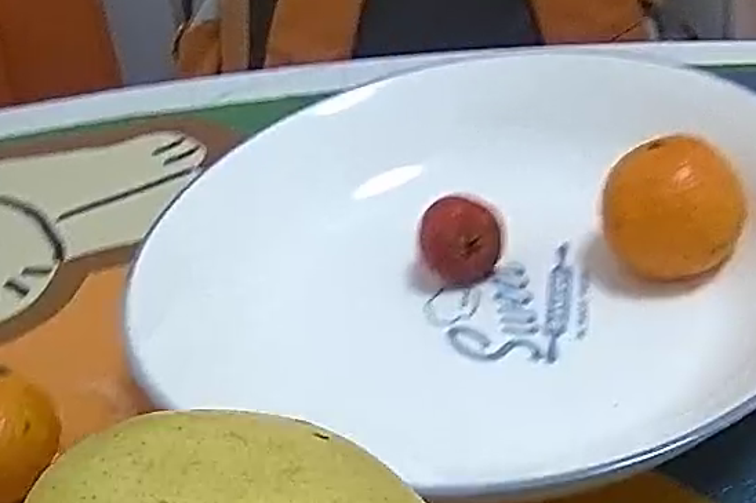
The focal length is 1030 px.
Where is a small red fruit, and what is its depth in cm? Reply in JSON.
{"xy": [462, 234], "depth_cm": 30.1}
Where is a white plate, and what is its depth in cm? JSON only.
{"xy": [283, 290], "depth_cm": 32.7}
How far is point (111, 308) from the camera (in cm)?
37.4
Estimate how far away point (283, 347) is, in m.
0.31
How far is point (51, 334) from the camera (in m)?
0.37
